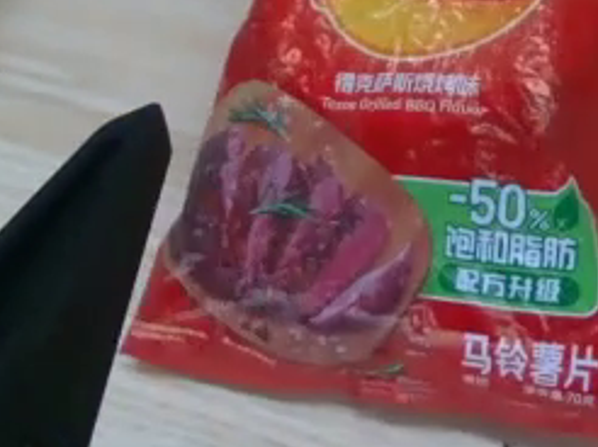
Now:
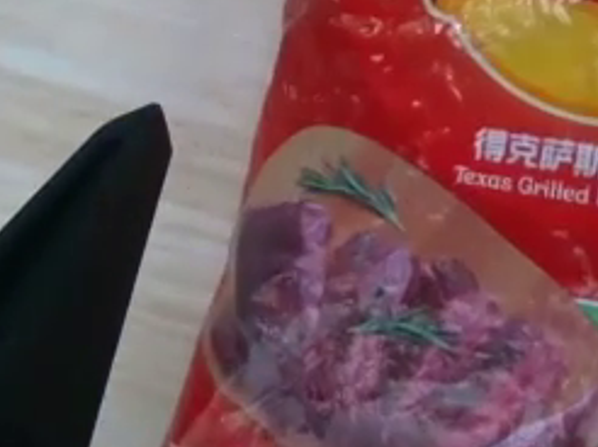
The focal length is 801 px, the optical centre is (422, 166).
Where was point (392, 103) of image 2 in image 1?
[289, 63]
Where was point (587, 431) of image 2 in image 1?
[405, 279]
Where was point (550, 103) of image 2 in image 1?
[380, 52]
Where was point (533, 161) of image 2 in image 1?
[369, 89]
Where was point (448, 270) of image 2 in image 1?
[314, 165]
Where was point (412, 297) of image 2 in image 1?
[291, 186]
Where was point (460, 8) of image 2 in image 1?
[332, 4]
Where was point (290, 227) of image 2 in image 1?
[220, 146]
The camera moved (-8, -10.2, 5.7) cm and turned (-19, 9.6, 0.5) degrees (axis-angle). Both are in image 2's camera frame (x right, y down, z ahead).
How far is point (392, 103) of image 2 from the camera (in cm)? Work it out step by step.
Same point in image 1: (289, 63)
Lens distortion: small
Without the rotation = (289, 63) rotated by (19, -9.6, -0.5) degrees = (119, -241)
Parallax in y = -241 - 103 = -344 px
Pixels from centre = -241 - 166 = -407 px
Depth = (focal length * move down - pixels from centre * move ahead) / parallax = (801 * (-10.2) - (-407) * 5.7) / (-344) = (-8170.2 - (-2319.9)) / (-344) = -5850.3 / (-344) = 17.0 cm
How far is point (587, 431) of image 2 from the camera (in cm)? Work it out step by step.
Same point in image 1: (405, 279)
Lens distortion: small
Without the rotation = (405, 279) rotated by (19, -9.6, -0.5) degrees = (267, 10)
Parallax in y = 10 - 431 = -421 px
Pixels from centre = 10 - 166 = -156 px
Depth = (focal length * move down - pixels from centre * move ahead) / parallax = (801 * (-10.2) - (-156) * 5.7) / (-421) = (-8170.2 - (-889.2)) / (-421) = -7281 / (-421) = 17.3 cm
